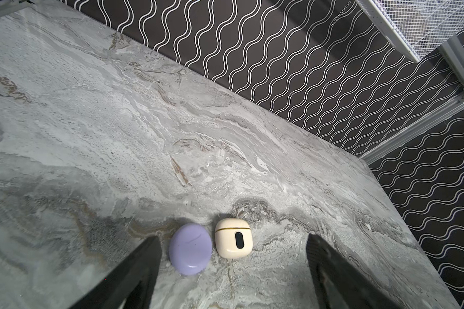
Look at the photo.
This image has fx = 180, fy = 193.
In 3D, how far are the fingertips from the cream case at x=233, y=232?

14.7 cm.

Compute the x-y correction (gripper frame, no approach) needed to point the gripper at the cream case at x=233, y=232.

0.1 cm left, 11.1 cm down.

